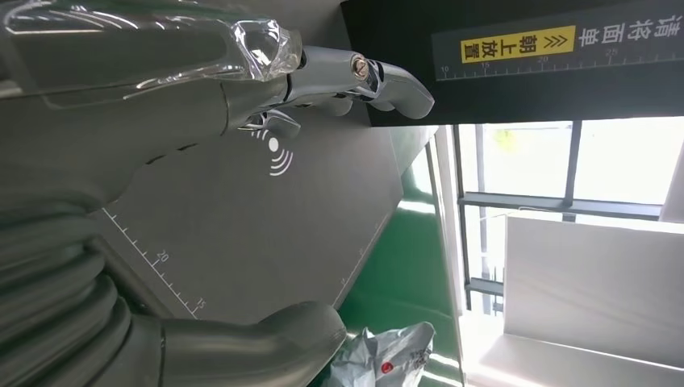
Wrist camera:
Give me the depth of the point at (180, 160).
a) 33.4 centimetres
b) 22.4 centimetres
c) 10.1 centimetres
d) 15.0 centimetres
b)
